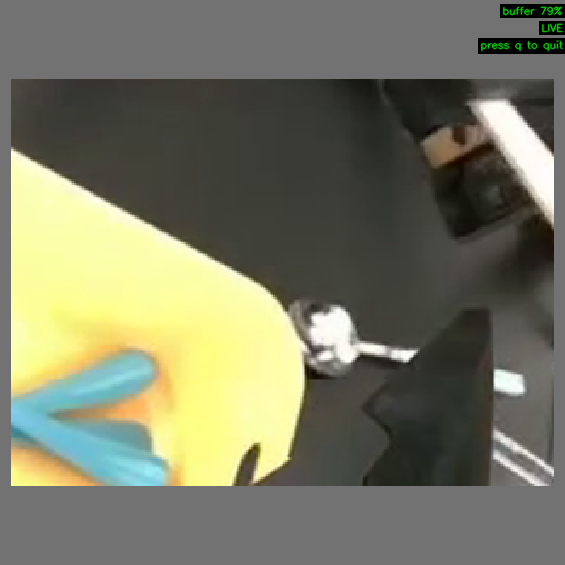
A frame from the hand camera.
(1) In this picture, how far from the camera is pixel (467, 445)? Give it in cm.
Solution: approximately 7.3 cm
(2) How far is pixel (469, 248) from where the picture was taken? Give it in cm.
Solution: approximately 52.3 cm
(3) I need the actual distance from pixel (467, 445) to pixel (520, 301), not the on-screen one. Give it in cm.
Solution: approximately 48.4 cm
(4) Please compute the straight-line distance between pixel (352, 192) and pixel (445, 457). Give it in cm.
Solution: approximately 42.3 cm
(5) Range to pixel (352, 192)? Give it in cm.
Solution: approximately 48.1 cm
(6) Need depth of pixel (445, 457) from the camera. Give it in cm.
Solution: approximately 6.5 cm
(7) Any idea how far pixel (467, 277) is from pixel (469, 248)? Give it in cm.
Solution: approximately 2.4 cm
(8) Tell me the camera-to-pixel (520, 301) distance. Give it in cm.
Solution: approximately 53.3 cm
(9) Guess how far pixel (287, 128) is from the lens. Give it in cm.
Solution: approximately 46.9 cm
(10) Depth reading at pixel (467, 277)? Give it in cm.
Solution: approximately 51.0 cm
